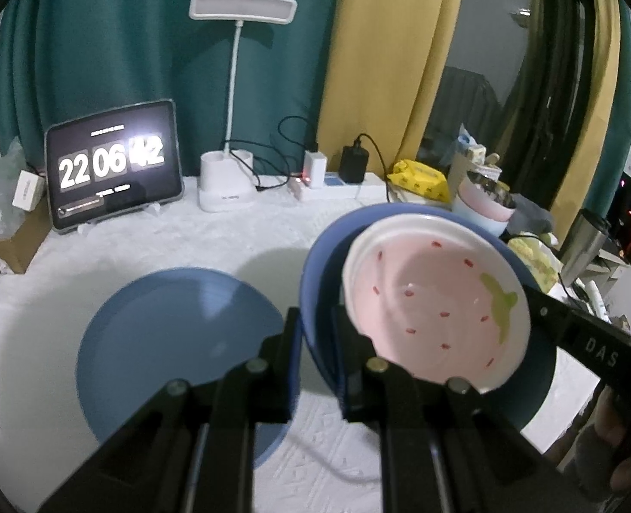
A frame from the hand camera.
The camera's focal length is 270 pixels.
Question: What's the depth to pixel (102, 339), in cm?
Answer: 17.0 centimetres

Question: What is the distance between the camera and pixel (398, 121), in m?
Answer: 0.467 metres

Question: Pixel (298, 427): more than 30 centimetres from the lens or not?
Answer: no

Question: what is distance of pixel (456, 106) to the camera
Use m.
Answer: 1.044 metres

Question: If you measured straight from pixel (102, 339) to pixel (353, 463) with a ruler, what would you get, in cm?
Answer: 23.9 centimetres

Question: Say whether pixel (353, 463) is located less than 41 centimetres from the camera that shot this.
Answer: yes

